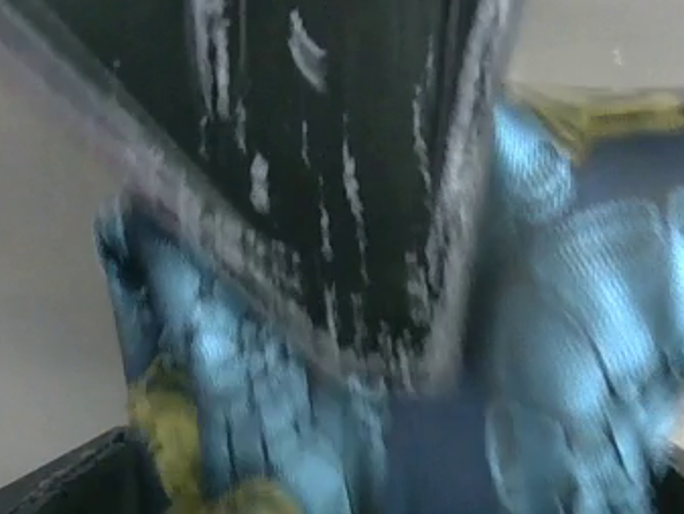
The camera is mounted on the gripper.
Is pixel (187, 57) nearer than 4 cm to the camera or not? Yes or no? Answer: No.
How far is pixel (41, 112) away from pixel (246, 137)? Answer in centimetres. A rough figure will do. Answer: Roughly 10 cm.
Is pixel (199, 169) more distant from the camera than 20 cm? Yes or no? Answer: No.
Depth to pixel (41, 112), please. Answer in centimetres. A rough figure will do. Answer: Roughly 16 cm.
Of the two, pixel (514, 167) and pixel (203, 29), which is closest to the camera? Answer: Pixel (203, 29).
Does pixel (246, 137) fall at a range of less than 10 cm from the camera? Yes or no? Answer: Yes.
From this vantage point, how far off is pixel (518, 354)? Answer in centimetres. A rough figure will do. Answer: Roughly 9 cm.
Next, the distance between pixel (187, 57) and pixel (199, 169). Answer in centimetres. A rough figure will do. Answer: Roughly 1 cm.
